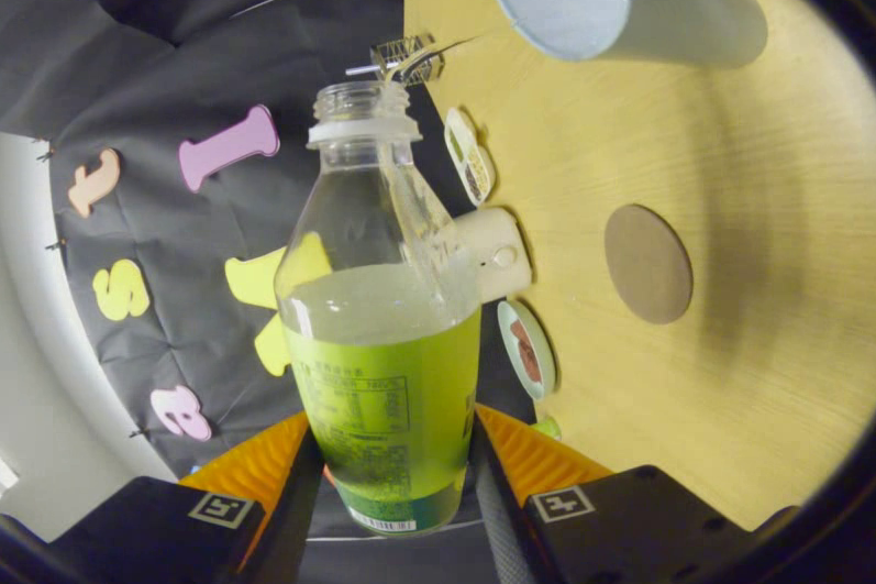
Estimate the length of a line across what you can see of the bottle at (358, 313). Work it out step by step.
Real span: about 5.3 cm
Edge pixels: (286, 330), (476, 286)
Span in pixels = sqrt((476 - 286)^2 + (330 - 286)^2) = 195 px
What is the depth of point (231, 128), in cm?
72.8
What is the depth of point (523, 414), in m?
0.750
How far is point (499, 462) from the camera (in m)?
0.090
